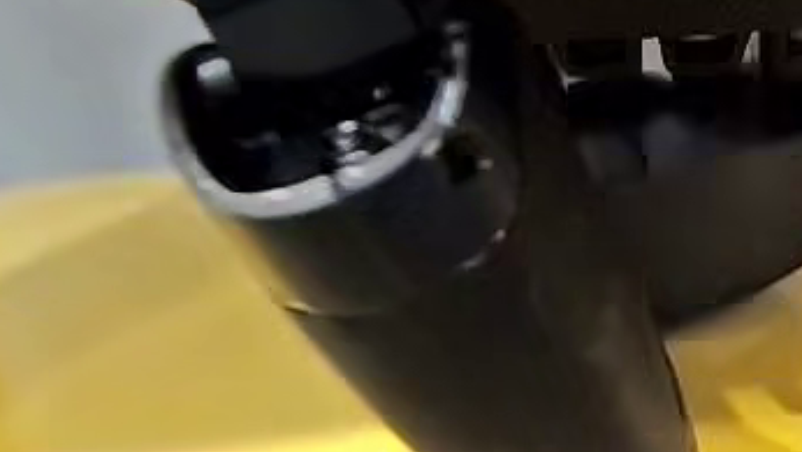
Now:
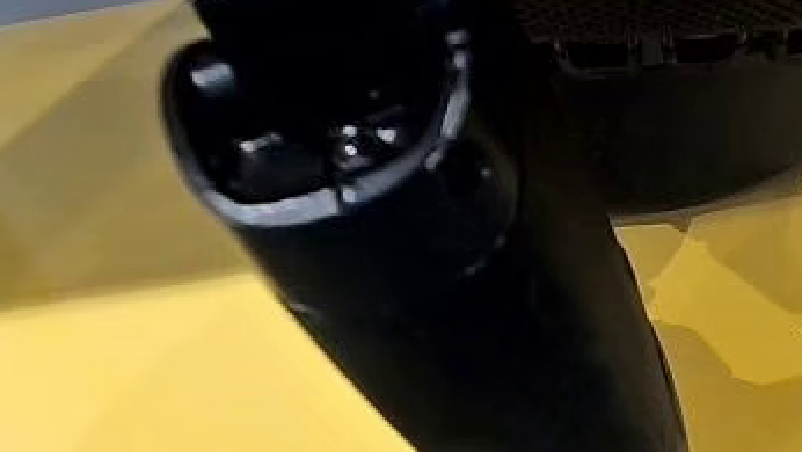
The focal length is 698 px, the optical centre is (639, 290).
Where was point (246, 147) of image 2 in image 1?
on the gripper
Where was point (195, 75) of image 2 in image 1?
on the gripper
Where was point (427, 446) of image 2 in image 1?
on the gripper
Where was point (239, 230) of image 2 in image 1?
on the gripper
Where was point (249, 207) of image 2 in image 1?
on the gripper
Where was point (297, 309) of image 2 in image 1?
on the gripper
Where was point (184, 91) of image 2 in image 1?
on the gripper
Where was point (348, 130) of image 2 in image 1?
on the gripper
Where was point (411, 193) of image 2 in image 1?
on the gripper
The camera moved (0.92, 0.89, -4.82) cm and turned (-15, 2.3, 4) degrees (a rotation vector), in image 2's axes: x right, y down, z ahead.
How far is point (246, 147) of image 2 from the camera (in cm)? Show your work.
In image 1: it moves with the camera, so can't triangulate
Depth ≈ 5.7 cm
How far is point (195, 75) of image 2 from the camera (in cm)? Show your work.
In image 1: it moves with the camera, so can't triangulate
Depth ≈ 5.5 cm
